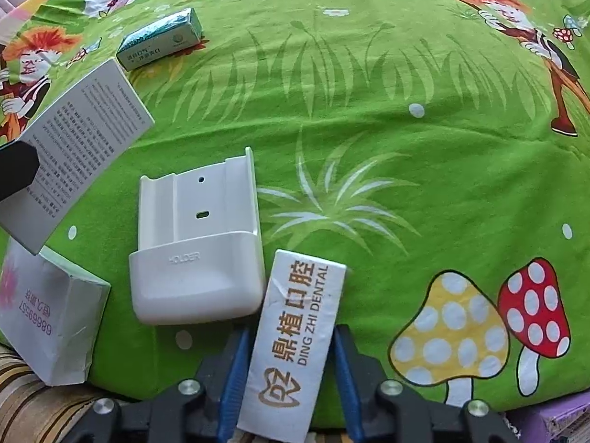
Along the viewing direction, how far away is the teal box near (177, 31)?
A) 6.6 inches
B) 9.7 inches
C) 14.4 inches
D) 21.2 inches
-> A) 6.6 inches
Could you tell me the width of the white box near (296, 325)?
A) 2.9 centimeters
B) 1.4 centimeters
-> A) 2.9 centimeters
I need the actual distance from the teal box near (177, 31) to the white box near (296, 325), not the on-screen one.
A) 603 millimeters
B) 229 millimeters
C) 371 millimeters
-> B) 229 millimeters
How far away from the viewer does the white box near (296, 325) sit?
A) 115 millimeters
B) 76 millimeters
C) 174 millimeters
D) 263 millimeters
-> A) 115 millimeters
